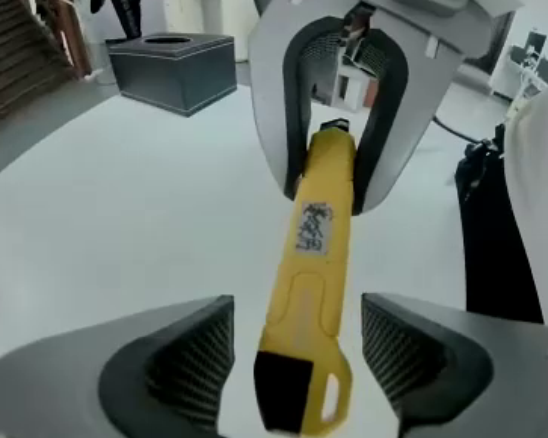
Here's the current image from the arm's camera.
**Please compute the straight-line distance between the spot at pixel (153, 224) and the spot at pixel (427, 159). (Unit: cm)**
about 33.3 centimetres

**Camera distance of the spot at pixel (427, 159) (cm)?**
about 25.9 centimetres

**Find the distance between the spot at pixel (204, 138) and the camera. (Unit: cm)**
about 27.7 centimetres

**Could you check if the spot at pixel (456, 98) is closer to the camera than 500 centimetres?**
yes

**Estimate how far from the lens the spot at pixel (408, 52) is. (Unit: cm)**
about 9.0 centimetres

